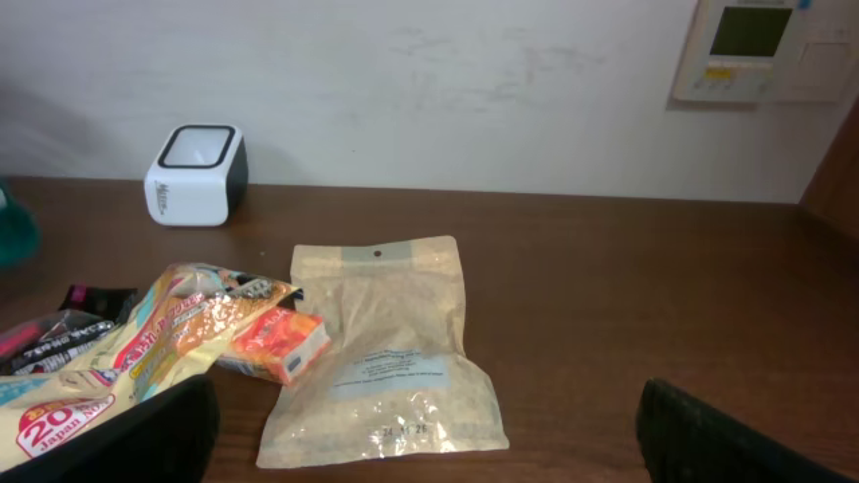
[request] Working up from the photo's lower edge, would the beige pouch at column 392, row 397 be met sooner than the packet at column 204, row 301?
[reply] yes
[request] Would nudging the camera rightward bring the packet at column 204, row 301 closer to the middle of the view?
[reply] no
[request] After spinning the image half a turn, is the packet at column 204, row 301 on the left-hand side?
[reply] no
